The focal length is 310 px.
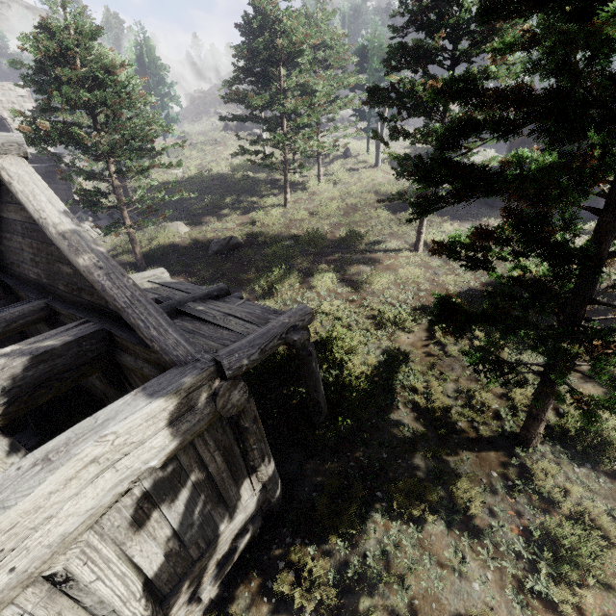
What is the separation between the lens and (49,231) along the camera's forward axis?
15.4 ft

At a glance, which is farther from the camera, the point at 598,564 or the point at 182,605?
the point at 598,564

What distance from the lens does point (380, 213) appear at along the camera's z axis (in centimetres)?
1947

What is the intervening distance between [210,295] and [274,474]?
3770mm

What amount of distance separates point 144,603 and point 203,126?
220 ft

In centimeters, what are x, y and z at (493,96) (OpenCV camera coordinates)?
(232, -265, 386)

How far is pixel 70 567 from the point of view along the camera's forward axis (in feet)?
9.45

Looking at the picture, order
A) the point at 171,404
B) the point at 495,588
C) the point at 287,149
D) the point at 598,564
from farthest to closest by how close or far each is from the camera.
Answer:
1. the point at 287,149
2. the point at 598,564
3. the point at 495,588
4. the point at 171,404

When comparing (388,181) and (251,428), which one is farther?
(388,181)

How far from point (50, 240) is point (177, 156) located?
1474 inches

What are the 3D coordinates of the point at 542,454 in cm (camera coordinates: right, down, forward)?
(528, 331, 694)

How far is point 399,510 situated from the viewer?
6020mm

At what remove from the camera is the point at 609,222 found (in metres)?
4.80

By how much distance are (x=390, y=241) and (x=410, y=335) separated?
7.71m

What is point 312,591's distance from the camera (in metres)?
5.24

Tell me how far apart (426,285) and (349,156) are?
22506 millimetres

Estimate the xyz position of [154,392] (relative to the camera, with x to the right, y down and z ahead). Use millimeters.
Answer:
(-1785, 979, 3582)

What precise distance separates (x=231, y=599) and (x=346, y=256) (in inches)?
512

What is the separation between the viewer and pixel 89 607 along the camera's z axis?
3.18 metres

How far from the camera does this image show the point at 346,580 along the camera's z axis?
525cm

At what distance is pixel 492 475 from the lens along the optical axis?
6645 mm

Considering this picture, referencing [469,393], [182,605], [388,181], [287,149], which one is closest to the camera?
[182,605]

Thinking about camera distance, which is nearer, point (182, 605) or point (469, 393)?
point (182, 605)
